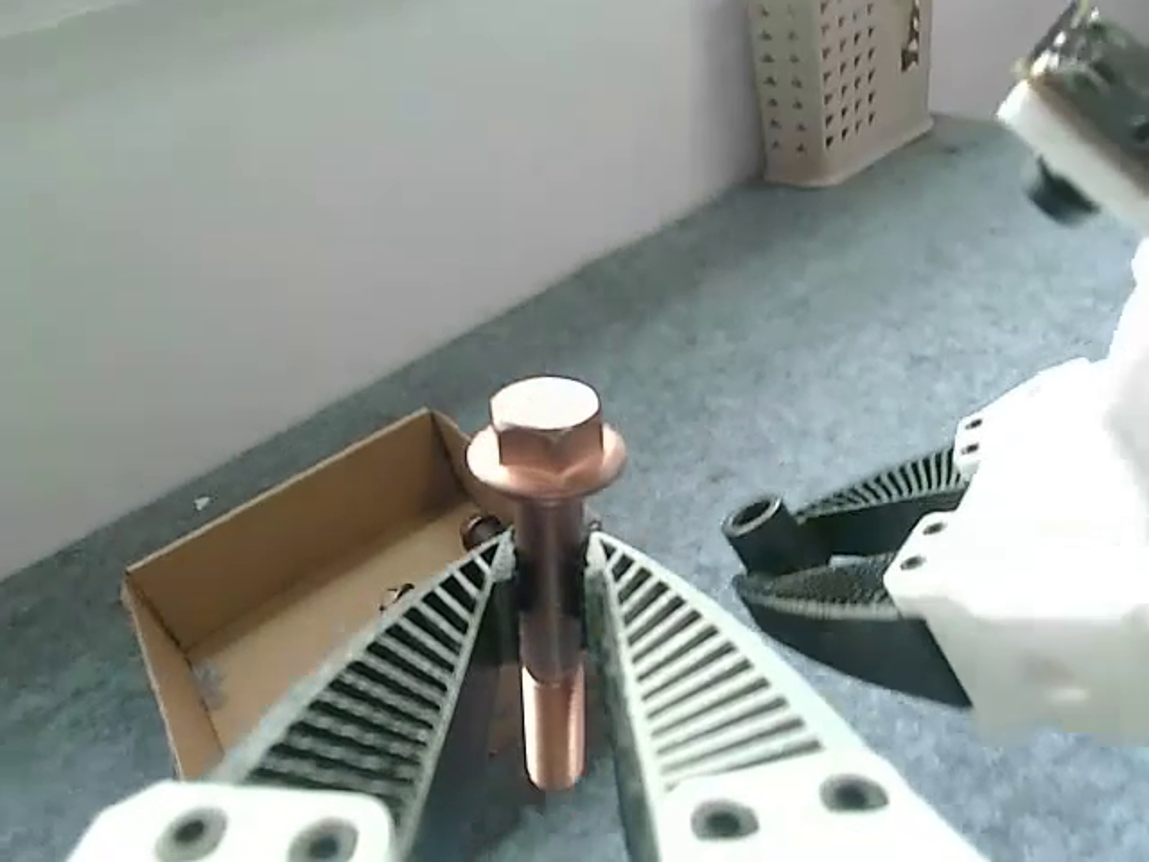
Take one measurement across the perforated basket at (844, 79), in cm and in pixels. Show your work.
True span ≈ 14.2 cm
Edges: (756, 93), (929, 93)
Span in the image = 929 - 756 = 173 px
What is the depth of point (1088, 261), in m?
0.473
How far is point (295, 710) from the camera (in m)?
0.090
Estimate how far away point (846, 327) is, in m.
0.466
